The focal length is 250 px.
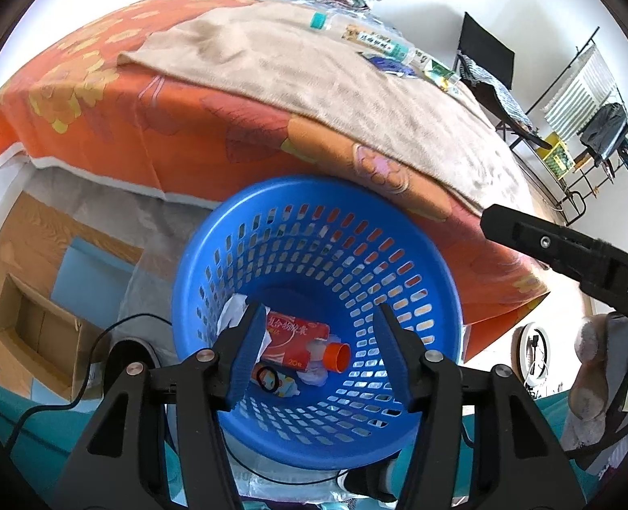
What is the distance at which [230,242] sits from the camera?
0.22 meters

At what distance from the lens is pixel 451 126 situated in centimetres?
28.2

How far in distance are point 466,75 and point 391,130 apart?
49.41 inches

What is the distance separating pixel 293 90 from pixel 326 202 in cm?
11.7

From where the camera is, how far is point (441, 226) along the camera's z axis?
22.3cm

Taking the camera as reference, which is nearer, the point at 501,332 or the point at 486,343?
the point at 501,332

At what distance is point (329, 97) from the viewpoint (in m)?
0.20

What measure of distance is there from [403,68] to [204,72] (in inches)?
11.24

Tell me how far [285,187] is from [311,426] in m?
0.23

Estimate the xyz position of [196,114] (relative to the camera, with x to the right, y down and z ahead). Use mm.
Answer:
(-93, -109, 156)

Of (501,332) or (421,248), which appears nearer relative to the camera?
(421,248)

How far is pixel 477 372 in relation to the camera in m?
0.07

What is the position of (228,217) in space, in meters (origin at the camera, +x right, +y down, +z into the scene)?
(-0.067, -0.029, 0.185)

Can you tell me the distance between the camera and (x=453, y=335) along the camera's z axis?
0.20 m

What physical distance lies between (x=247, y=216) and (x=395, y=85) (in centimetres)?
25.9

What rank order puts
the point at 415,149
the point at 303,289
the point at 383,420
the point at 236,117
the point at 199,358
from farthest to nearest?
the point at 303,289 → the point at 415,149 → the point at 383,420 → the point at 236,117 → the point at 199,358

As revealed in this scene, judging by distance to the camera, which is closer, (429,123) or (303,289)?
(429,123)

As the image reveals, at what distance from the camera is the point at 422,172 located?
0.670ft

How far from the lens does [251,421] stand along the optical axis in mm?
144

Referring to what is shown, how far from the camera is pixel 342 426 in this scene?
0.653 feet

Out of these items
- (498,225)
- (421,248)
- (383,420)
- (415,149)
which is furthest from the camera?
(421,248)

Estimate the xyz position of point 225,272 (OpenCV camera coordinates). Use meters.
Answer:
(-0.094, 0.019, 0.255)

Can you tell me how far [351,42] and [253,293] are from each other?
1.446 ft
